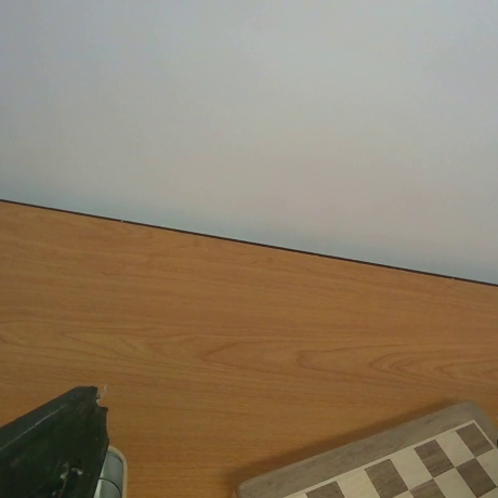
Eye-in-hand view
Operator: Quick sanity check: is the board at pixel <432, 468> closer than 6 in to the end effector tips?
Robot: nope
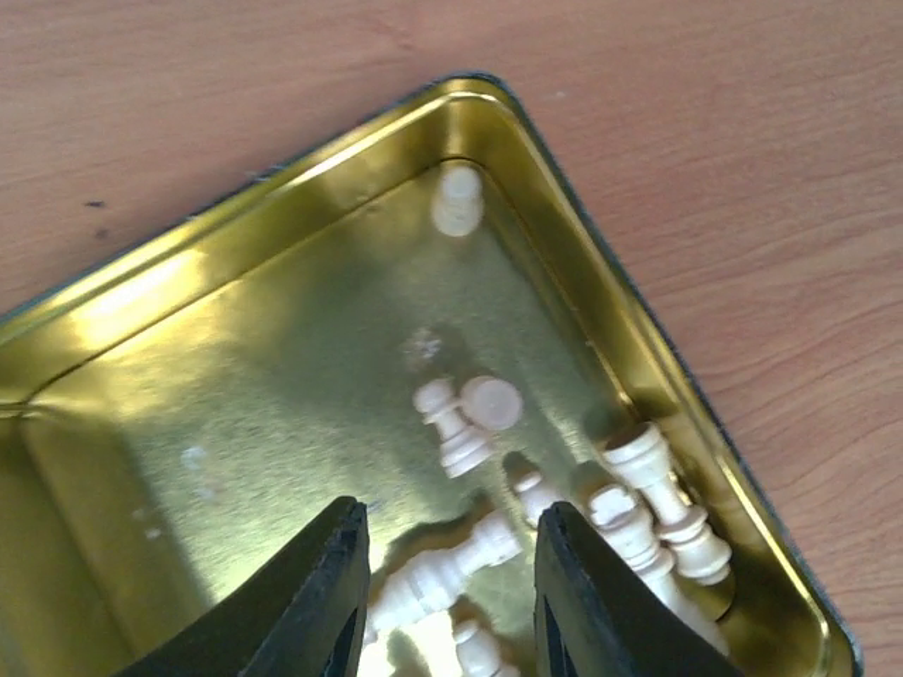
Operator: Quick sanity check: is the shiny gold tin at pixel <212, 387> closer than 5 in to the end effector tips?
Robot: yep
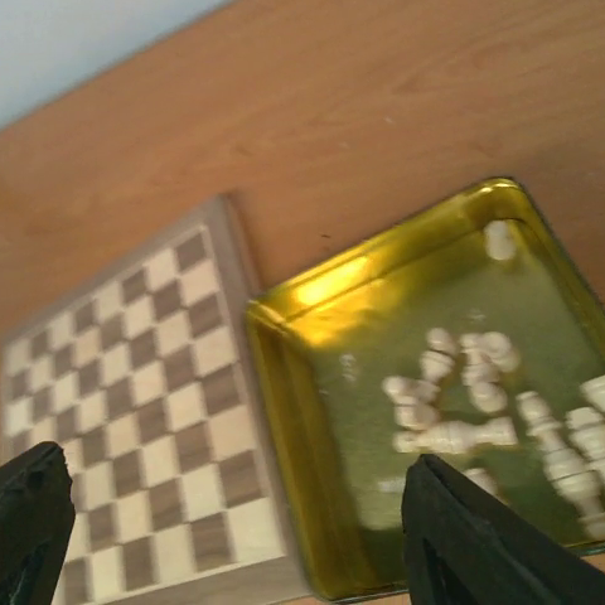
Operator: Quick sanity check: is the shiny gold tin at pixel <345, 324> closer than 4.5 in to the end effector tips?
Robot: nope
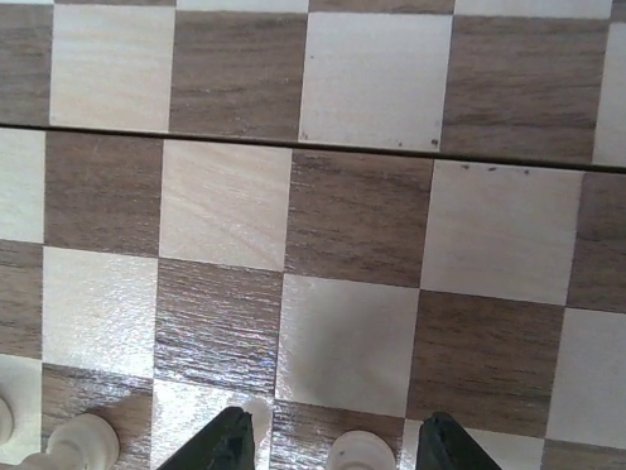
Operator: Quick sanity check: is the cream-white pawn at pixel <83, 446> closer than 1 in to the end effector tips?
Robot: nope
